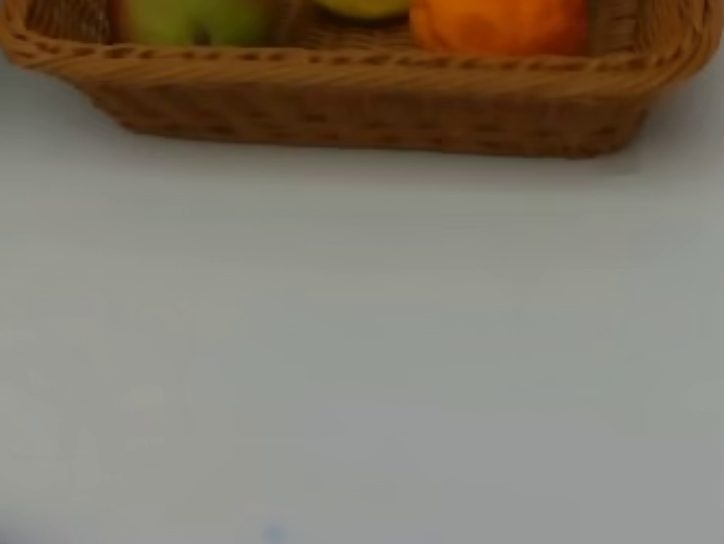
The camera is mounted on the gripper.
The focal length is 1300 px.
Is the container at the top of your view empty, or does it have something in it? It has something in it: a few pieces of what look like fruit.
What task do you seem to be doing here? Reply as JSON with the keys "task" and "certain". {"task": "possibly picking fruit from the basket or placing fruit into it", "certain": false}
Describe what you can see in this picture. A brown woven basket holding a green item like an apple, a bright orange round item and part of a yellowish one sits at the top of the view on a plain, pale grey-white surface.
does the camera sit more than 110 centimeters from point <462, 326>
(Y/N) N
